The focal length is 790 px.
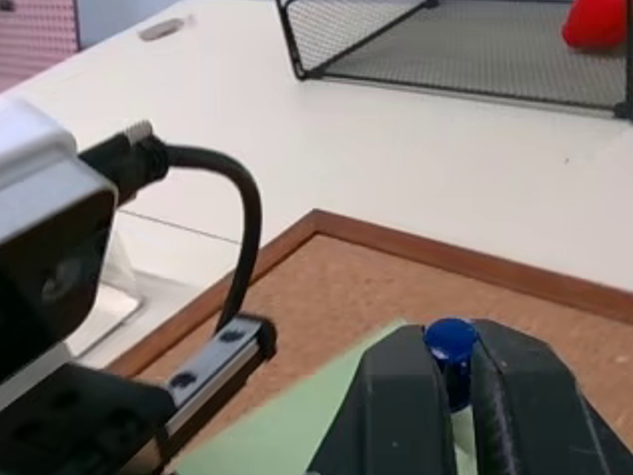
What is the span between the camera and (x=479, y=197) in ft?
1.449

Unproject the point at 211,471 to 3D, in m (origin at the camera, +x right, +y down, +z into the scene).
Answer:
(-0.024, 0.055, 0.181)

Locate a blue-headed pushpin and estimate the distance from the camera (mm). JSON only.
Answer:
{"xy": [449, 339], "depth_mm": 97}

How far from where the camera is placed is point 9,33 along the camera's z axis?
3.611 feet

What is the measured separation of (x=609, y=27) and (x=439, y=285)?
276 mm

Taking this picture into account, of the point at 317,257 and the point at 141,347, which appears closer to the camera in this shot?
the point at 141,347

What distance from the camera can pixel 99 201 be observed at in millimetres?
146

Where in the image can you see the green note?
(307, 457)

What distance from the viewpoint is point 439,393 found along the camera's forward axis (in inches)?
2.99

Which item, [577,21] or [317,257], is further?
[577,21]

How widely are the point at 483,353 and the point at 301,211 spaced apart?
1.287 feet

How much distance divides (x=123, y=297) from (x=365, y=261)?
140 mm

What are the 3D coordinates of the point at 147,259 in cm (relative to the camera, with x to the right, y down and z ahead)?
(-10.0, 1.4, 47.2)

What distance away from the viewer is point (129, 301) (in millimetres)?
437

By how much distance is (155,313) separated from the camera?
1.389 ft

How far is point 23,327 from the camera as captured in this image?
14.8cm

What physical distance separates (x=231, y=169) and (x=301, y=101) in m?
0.420

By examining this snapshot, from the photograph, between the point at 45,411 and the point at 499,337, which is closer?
the point at 499,337

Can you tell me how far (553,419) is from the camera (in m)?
0.071
